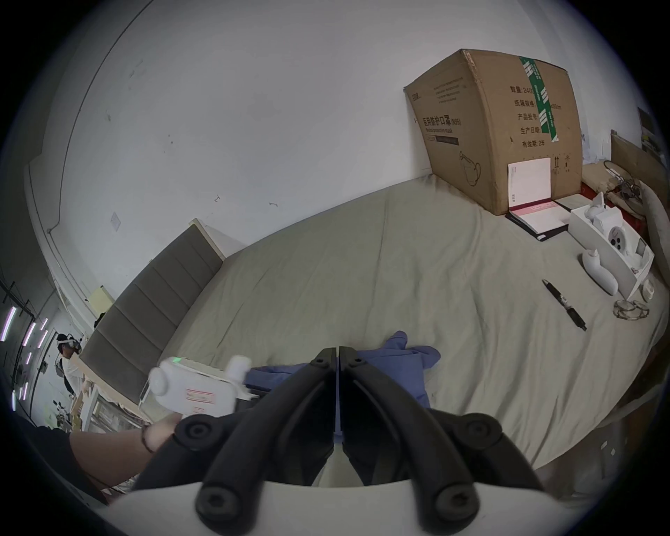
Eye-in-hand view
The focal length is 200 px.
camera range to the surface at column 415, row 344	312 millimetres
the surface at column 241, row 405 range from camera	207 millimetres
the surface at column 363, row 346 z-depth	357 millimetres
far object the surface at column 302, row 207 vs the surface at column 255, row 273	the surface at column 302, row 207
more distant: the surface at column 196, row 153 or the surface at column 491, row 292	the surface at column 196, row 153
